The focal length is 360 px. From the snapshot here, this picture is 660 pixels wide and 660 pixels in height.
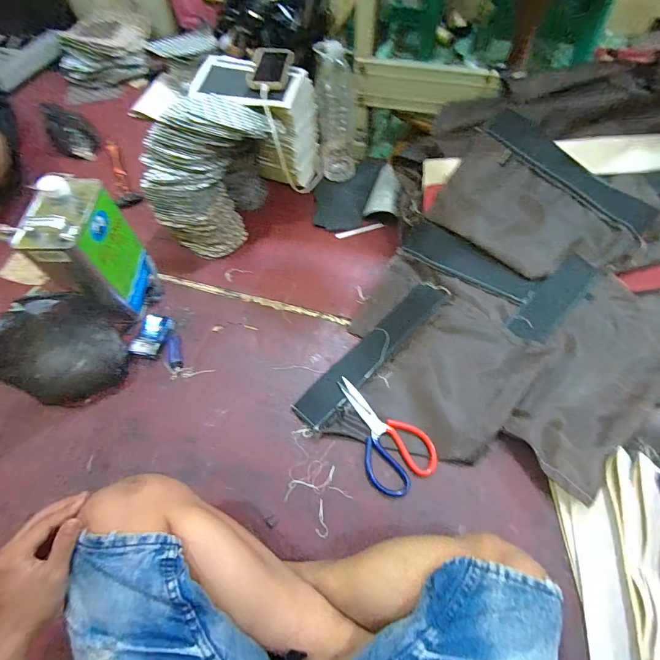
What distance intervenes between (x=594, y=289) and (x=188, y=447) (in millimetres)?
908

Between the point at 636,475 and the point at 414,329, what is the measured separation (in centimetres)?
45.1

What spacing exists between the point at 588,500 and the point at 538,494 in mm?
73

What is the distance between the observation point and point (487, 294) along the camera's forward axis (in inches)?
32.06

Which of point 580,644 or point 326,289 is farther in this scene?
point 326,289

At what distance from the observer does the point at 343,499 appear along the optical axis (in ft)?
2.069

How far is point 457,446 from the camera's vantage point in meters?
0.654

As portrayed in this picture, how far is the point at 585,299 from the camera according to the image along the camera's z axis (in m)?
0.777

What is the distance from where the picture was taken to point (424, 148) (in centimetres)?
86.4

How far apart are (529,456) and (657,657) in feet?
0.929

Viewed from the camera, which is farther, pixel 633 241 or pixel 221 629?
pixel 633 241

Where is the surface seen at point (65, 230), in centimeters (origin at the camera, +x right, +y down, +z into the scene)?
(-44.8, -16.8, 61.2)

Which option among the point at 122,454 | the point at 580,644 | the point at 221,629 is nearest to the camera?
the point at 221,629

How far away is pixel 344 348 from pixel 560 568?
1.729 feet

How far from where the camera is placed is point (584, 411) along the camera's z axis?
682 millimetres

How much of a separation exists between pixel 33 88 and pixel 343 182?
3.811 ft

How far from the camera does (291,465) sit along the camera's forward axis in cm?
65.9

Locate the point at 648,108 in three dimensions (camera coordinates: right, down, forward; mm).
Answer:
(712, -495, 806)

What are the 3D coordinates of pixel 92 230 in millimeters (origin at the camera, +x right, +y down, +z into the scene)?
(-433, -180, 657)

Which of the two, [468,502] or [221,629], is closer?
[221,629]

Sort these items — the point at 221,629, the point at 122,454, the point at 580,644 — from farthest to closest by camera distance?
the point at 122,454 > the point at 580,644 > the point at 221,629

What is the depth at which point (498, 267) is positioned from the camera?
83.5 cm

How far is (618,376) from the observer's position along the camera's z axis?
690mm
